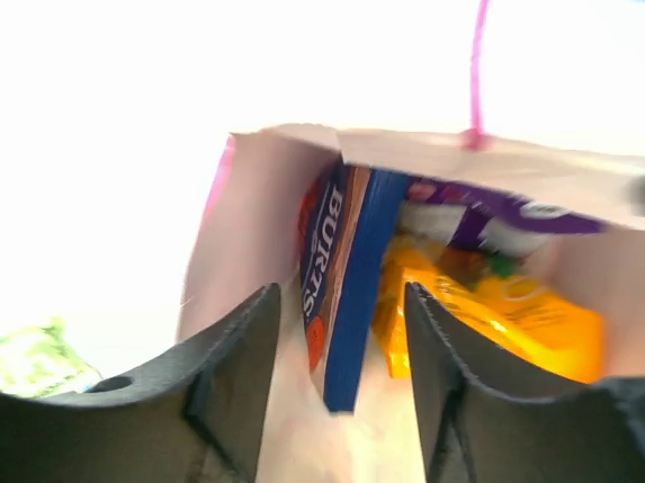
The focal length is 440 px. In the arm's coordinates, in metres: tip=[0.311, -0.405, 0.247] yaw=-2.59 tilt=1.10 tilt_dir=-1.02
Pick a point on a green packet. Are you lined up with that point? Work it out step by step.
Green packet: pixel (41, 365)
Where the gripper would land if it went straight down: (347, 301)
Offset right in the image ≈ -0.255 m
Offset up in the image ≈ -0.041 m
Image right, in the arm's axes = (cos(yaw), sin(yaw)) = (cos(-2.59), sin(-2.59)) = (-0.852, -0.524)
Image up, in the arm's axes = (-sin(yaw), cos(yaw)) = (0.524, -0.852)
Move = offset right × image right + offset up × image up = -0.255 × (-0.852, -0.524) + (-0.041) × (0.524, -0.852) = (0.196, 0.169) m
Target = tip + move = (0.311, -0.405) + (0.196, 0.169) = (0.507, -0.236) m
Length of the move = √(0.196² + 0.169²) = 0.259 m
Lined up (within 0.02 m)? 0.259 ≥ 0.02, so no
